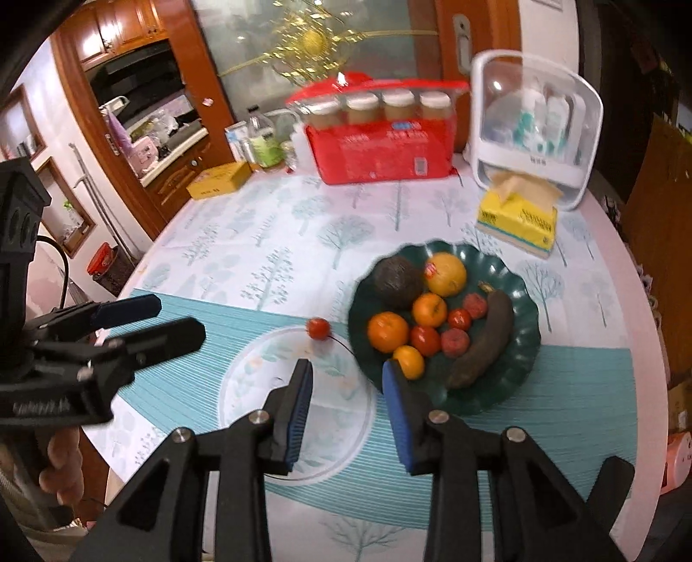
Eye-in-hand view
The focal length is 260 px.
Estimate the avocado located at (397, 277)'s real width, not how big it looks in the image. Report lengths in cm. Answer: I'd say 6.2 cm.
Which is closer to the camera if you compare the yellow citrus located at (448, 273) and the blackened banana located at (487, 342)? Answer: The blackened banana is closest.
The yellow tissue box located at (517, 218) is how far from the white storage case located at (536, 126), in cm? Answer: Somewhere around 22.7 cm.
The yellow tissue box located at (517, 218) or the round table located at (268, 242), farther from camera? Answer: The round table is further away.
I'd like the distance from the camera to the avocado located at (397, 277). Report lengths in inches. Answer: Approximately 11.5 in.
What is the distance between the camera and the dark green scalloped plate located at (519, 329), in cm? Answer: About 25.8 cm.
